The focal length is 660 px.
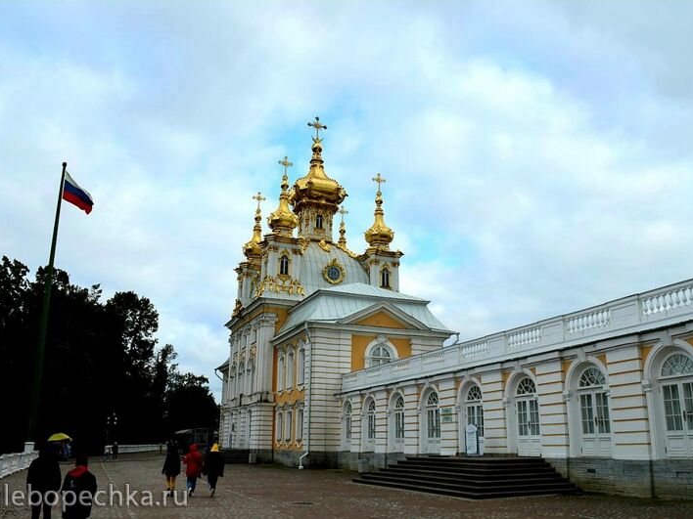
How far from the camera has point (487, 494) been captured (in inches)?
678

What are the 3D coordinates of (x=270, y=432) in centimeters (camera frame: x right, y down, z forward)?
(-463, 1059, 4049)

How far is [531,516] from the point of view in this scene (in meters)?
13.4

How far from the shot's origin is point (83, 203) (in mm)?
25512

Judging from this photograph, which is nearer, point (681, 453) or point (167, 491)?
point (681, 453)

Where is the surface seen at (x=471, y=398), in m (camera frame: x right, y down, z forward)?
(4.40, 4.90, 23.22)

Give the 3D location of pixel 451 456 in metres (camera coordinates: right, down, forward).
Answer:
(3.64, 6.85, 22.83)

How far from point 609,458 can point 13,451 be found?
32480 mm

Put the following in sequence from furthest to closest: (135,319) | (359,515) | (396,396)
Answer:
(135,319) > (396,396) > (359,515)

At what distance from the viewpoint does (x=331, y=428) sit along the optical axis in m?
34.4

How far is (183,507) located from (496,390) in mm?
10594

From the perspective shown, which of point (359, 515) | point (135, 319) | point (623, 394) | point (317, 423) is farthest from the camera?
point (135, 319)

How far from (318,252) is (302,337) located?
11.8 m

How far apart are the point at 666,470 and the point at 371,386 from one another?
16.3 meters

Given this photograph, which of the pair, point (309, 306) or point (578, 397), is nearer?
point (578, 397)

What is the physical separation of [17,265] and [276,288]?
51.5 ft

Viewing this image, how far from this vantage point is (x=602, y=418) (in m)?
17.7

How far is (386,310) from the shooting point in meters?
37.3

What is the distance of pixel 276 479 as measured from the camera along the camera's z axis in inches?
1036

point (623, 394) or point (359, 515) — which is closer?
point (359, 515)

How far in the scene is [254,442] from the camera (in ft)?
133

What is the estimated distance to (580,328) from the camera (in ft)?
60.9

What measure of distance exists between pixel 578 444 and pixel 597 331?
3.24 meters
